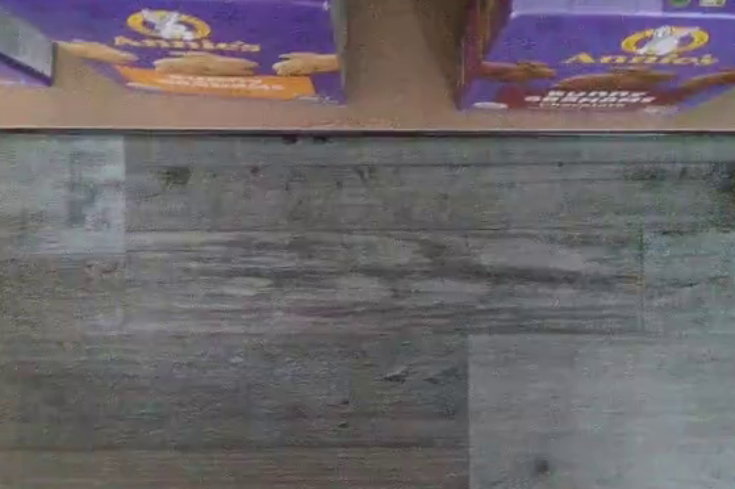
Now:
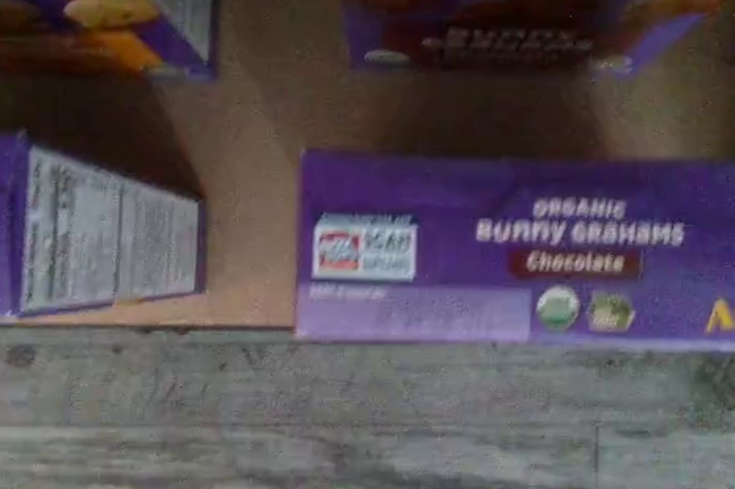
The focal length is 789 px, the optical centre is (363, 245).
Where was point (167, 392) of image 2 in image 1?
[296, 204]
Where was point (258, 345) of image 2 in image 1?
[370, 166]
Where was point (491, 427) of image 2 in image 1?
[557, 230]
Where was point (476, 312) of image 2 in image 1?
out of view
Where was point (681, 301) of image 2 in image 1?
out of view
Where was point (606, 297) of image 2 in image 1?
out of view
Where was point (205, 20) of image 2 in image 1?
out of view
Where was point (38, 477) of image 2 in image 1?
[193, 272]
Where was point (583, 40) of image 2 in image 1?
out of view
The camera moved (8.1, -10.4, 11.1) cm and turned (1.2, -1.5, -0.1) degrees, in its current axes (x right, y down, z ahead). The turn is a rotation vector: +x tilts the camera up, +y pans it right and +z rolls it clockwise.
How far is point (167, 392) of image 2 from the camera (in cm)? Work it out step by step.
Same point in image 1: (296, 204)
Lens distortion: small
With the camera's turn undone = (296, 204) rotated by (-1.2, 1.5, 0.1) degrees = (317, 221)
Disparity in y = 221 - 392 = -171 px
Pixels from centre = 221 - 245 = -24 px
Depth = (focal length * move down - pixels from centre * move ahead) / disparity = (789 * (-10.4) - (-24) * 11.1) / (-171) = (-8205.6 - (-266.4)) / (-171) = -7939.2 / (-171) = 46.4 cm
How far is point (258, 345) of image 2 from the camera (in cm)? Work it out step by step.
Same point in image 1: (370, 166)
Lens distortion: small
With the camera's turn undone = (370, 166) rotated by (-1.2, 1.5, 0.1) degrees = (391, 183)
Disparity in y = 183 - 345 = -162 px
Pixels from centre = 183 - 245 = -62 px
Depth = (focal length * move down - pixels from centre * move ahead) / disparity = (789 * (-10.4) - (-62) * 11.1) / (-162) = (-8205.6 - (-688.2)) / (-162) = -7517.4 / (-162) = 46.4 cm
